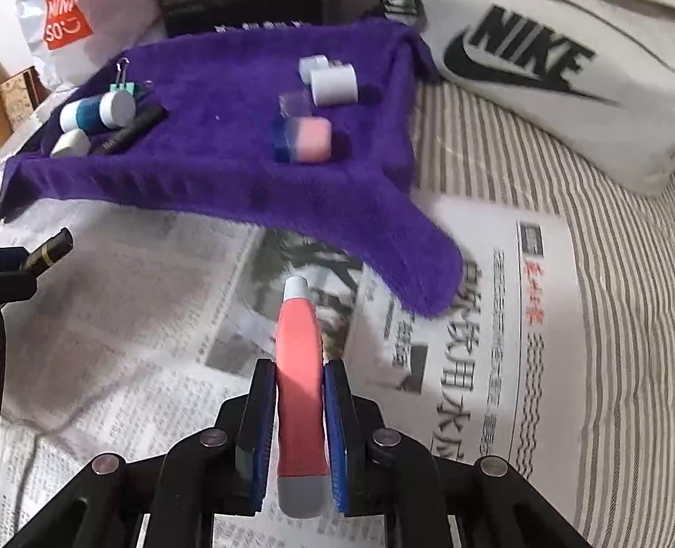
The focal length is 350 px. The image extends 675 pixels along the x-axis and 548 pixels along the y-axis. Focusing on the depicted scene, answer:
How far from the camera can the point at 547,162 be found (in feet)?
0.718

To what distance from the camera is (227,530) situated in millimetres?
106

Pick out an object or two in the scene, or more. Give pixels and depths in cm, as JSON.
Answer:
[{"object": "pink tube", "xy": [300, 372], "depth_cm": 11.5}]

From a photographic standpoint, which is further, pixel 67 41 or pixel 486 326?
pixel 67 41

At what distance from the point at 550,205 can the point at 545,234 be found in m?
0.042

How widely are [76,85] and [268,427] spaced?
21.22 inches

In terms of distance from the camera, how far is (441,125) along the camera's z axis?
0.238 meters

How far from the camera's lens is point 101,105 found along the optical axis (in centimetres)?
22.6

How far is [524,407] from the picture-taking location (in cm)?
13.1

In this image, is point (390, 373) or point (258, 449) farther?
point (390, 373)

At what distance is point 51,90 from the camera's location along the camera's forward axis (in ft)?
1.152

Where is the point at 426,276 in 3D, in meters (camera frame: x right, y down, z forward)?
(0.038, 0.001, 0.145)

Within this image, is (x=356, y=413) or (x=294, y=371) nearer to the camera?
(x=356, y=413)

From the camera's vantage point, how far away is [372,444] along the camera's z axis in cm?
7.7

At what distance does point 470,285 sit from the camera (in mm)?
163

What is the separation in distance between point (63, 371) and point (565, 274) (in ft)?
0.897

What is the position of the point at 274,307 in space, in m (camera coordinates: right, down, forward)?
(-0.029, 0.016, 0.163)

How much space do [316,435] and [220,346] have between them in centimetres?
7.1
